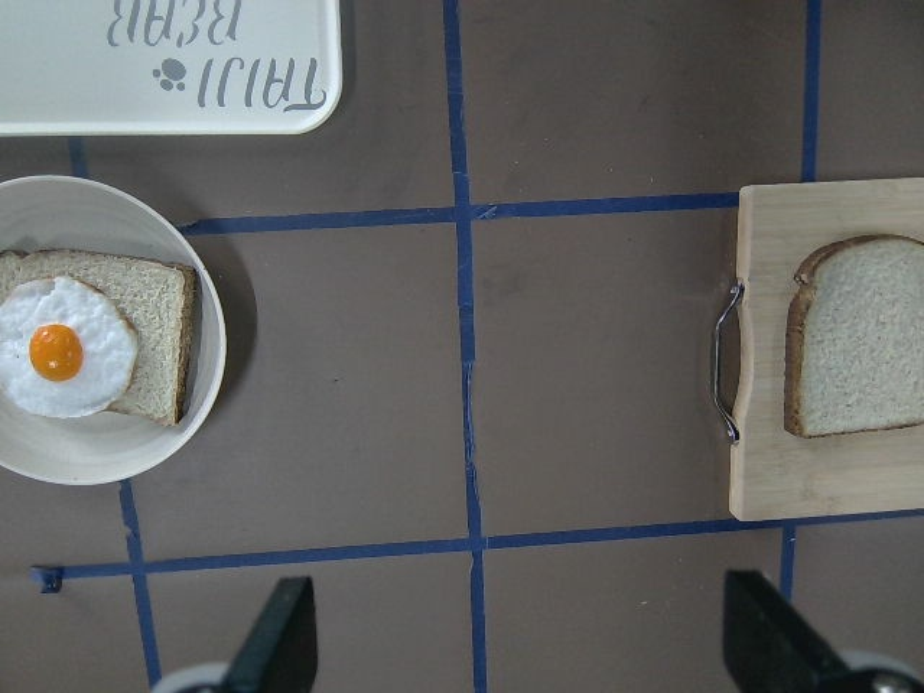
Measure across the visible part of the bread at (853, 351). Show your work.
Actual size ≈ 13.2 cm
Opposite edges: (853, 238), (853, 430)
Apparent size = 430 − 238 = 192 px
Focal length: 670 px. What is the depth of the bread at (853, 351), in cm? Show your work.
Distance = focal length × actual size / apparent size = 670 × 13.2 / 192 = 46.1 cm
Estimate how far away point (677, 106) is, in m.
0.44
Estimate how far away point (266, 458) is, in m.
0.47
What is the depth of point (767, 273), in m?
0.45
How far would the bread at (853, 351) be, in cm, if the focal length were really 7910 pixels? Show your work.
Distance = focal length × actual size / apparent size = 7910 × 13.2 / 192 = 543.8 cm
